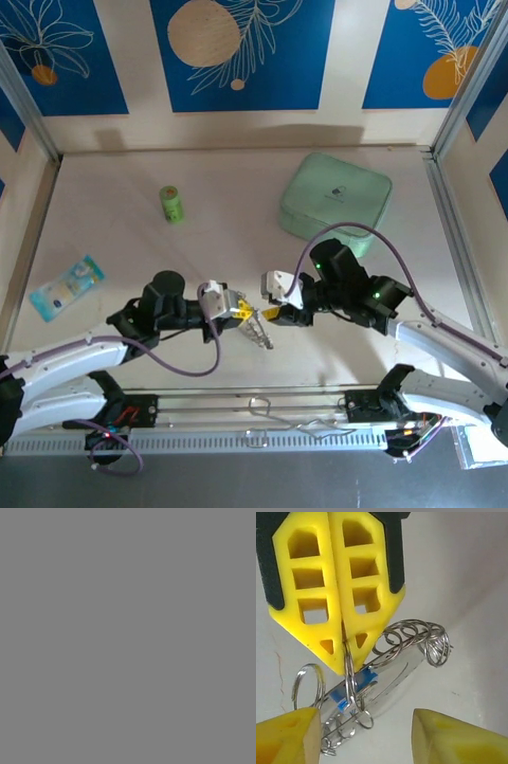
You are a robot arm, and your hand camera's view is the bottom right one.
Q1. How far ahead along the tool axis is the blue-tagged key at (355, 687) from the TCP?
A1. Looks like 1 in.

